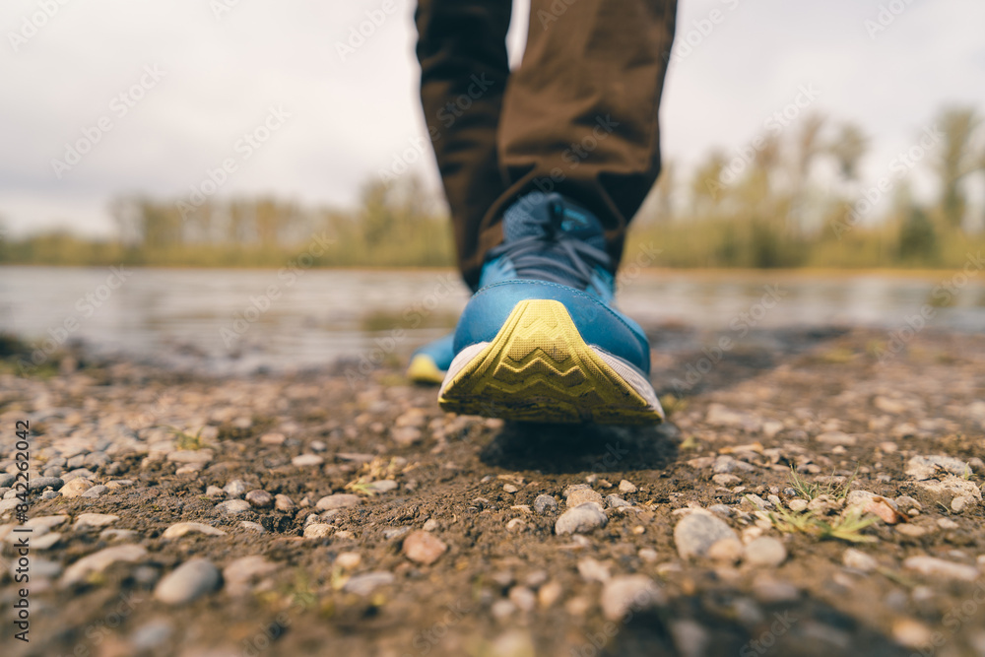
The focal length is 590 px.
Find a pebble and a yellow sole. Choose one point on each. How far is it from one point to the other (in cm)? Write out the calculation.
Pebble: pixel (101, 561), depth ≈ 22.7 cm
Yellow sole: pixel (545, 376), depth ≈ 30.0 cm
Offset across the image ≈ 19.0 cm
Depth offset = 30.0 - 22.7 = 7.3 cm
Total distance = sqrt(offset across the image^2 + depth offset^2) = sqrt(19.0^2 + 7.3^2) = 20.4 cm
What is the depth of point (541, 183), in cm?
40.1
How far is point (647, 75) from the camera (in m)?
0.393
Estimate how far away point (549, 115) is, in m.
0.400
